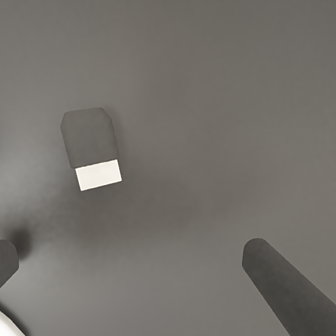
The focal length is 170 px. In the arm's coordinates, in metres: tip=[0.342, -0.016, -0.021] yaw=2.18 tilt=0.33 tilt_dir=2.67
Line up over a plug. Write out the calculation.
Plug: pixel (91, 147)
Where the gripper would land: (122, 234)
Offset right in the picture ≈ -0.016 m
Offset up in the picture ≈ 0.052 m
Picture right, in the arm's axes = (cos(yaw), sin(yaw)) = (cos(2.18), sin(2.18)) = (-0.572, 0.820)
Picture up, in the arm's axes = (-sin(yaw), cos(yaw)) = (-0.820, -0.572)
Move = offset right · picture right + offset up · picture up = -0.016 · (-0.572, 0.820) + 0.052 · (-0.820, -0.572) = (-0.033, -0.043) m
New position = tip + move = (0.342, -0.016) + (-0.033, -0.043) = (0.309, -0.059) m
Distance to move = √((-0.033)² + (-0.043)²) = 0.054 m
Lined up before the move (within 0.02 m)? 0.054 ≥ 0.02, so no
